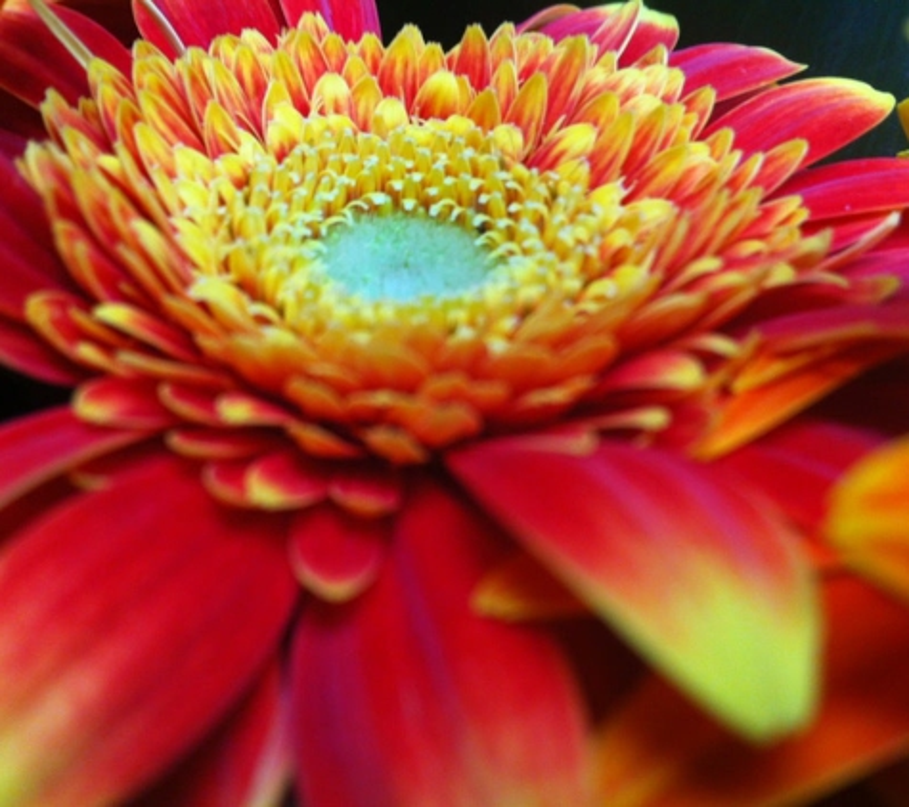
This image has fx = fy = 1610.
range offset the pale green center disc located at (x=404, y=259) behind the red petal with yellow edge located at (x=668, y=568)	4 cm
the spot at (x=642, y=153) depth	11 cm
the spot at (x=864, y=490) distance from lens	8 cm
